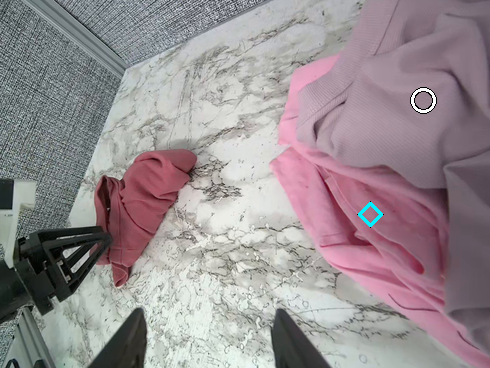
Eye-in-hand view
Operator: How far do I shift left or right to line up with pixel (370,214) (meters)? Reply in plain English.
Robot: Roughly 0.129 m to the right for pixel (370,214).
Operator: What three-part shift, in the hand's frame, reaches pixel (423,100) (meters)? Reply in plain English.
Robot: 0.131 m to the right, 0.071 m up and 0.084 m forward to reach pixel (423,100).
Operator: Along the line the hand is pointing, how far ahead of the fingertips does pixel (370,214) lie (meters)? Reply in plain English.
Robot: 0.092 m along the approach axis.
